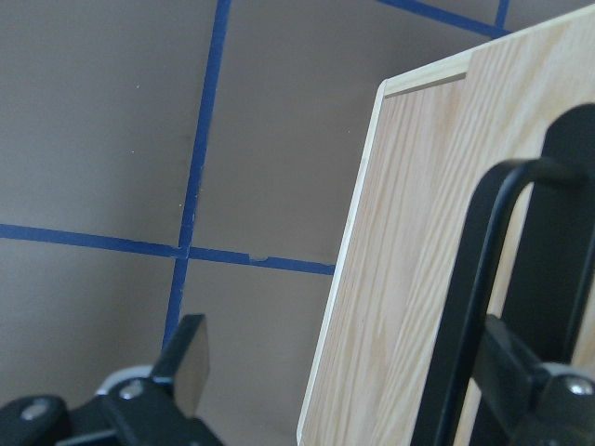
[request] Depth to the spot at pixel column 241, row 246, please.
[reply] Roughly 0.36 m.
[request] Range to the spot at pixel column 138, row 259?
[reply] About 0.34 m.
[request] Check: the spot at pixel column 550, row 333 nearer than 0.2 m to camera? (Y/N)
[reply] Y
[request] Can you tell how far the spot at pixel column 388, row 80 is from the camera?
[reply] 0.35 m.
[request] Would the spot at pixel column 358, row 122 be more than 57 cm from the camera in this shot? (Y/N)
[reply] N
